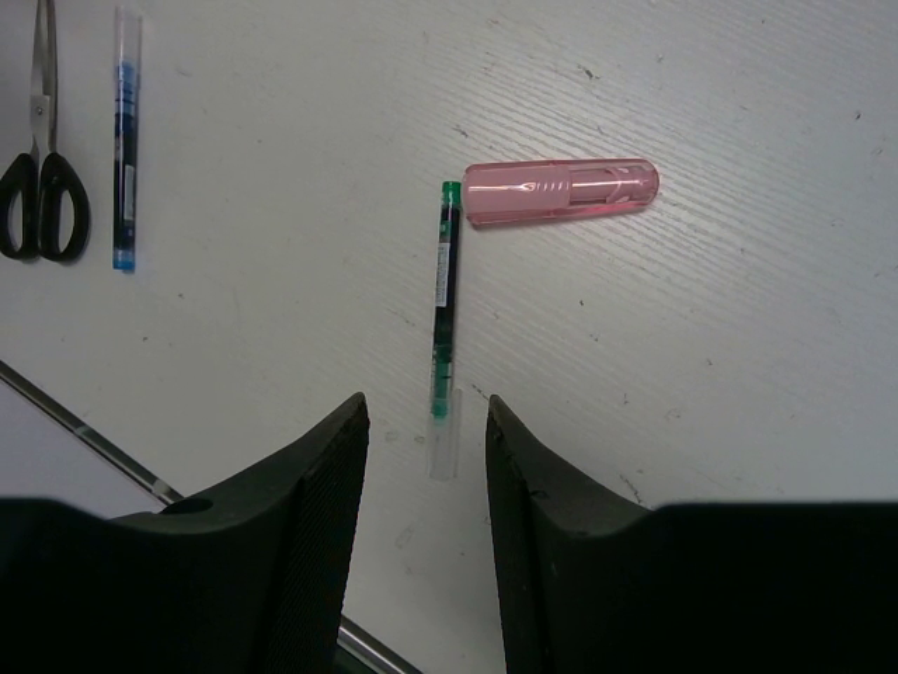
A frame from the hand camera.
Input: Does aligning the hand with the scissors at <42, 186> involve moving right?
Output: no
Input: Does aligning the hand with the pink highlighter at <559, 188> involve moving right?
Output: yes
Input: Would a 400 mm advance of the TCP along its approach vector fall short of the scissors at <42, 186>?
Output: no
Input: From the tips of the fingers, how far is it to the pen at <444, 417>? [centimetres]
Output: 12.3 cm
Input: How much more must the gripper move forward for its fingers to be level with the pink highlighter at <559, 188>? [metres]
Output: 0.124 m
